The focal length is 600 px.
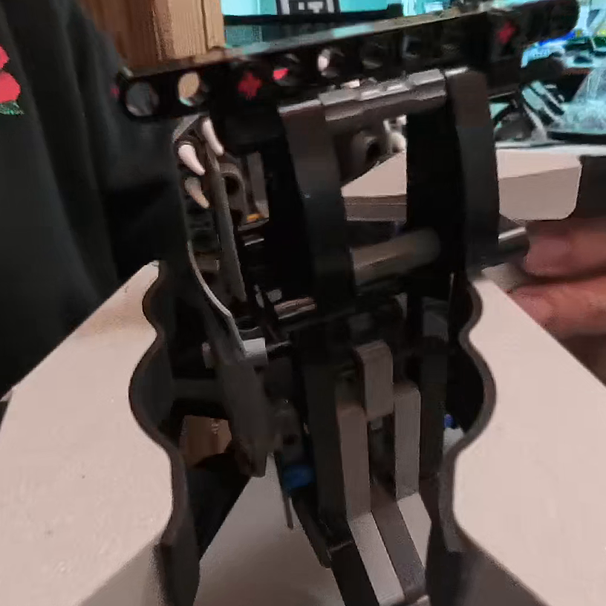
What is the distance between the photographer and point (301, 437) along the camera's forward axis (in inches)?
5.79

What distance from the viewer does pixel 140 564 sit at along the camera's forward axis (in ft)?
0.221

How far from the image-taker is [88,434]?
84mm

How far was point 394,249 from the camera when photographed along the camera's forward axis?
0.120m

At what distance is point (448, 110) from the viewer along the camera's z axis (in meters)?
0.108

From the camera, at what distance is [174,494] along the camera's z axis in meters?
0.075

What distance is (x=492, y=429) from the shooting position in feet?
0.277
